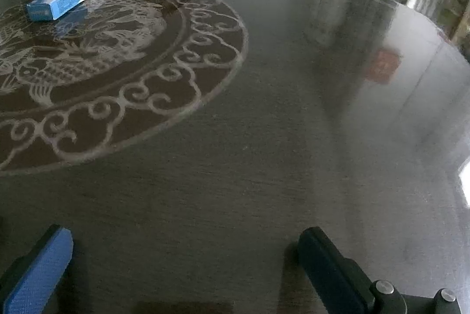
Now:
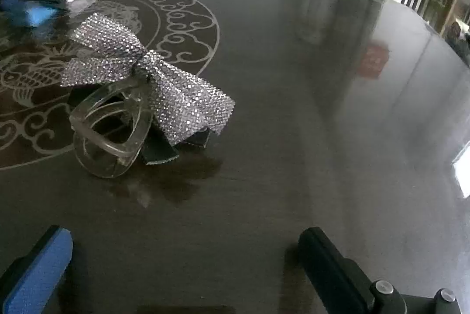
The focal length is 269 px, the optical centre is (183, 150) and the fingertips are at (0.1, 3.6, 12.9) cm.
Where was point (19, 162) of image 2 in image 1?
[37, 165]
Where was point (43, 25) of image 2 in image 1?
[61, 18]
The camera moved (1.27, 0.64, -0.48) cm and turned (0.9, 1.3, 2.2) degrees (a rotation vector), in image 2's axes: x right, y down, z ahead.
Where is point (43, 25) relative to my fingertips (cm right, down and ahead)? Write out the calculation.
Match in image 1: (61, 18)
Lens distortion: too large to triangulate
Depth ≈ 24.2 cm
Right of the camera ≈ -15.3 cm
Down from the camera ≈ -13.6 cm
Offset = (right, down, depth) − fingertips = (-15.3, -13.6, 24.2) − (0.1, 3.6, 12.9) = (-15.4, -17.2, 11.3) cm
If I closed now, would that point be between the fingertips? no
